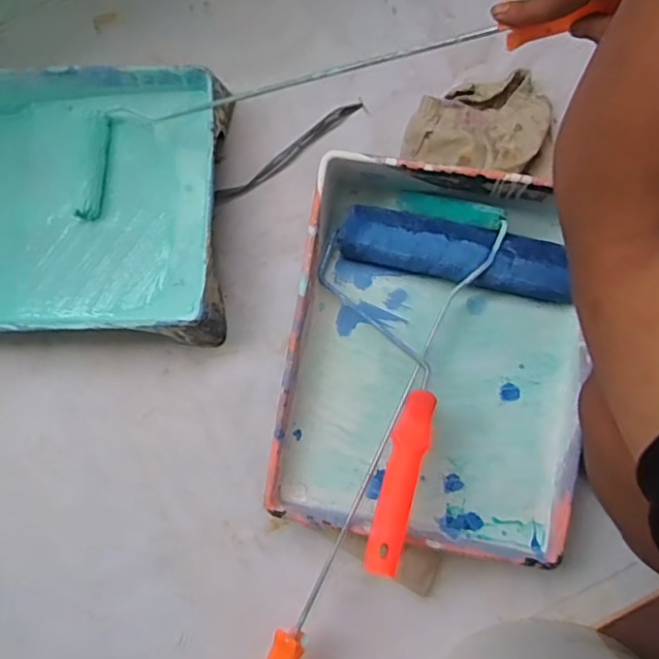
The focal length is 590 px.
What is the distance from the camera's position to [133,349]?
62.2cm

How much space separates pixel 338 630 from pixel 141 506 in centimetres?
22.7

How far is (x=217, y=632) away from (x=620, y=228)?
52.6cm

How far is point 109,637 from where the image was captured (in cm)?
57.6

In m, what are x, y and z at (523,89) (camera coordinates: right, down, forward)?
(0.204, -0.252, 0.623)

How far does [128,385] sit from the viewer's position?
0.619 meters

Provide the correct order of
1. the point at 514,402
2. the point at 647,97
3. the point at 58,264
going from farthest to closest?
the point at 58,264, the point at 514,402, the point at 647,97

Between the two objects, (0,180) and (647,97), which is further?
(0,180)

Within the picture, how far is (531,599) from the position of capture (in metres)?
0.556

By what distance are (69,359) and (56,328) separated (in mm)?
66

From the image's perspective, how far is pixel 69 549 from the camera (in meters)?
0.591

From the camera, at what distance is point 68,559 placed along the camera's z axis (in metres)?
0.590

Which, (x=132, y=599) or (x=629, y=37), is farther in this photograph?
(x=132, y=599)

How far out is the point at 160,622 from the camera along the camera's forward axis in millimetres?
573

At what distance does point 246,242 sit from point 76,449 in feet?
0.915

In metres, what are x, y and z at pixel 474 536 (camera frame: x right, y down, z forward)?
(0.134, 0.192, 0.549)

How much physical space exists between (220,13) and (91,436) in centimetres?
49.3

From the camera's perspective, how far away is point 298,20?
67.2 cm

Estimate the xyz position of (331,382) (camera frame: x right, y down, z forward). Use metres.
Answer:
(0.002, 0.052, 0.585)

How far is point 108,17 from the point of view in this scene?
2.253 feet

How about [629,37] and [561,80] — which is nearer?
[629,37]

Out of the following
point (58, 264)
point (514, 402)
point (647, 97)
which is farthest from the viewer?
point (58, 264)

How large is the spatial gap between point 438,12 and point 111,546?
2.194ft
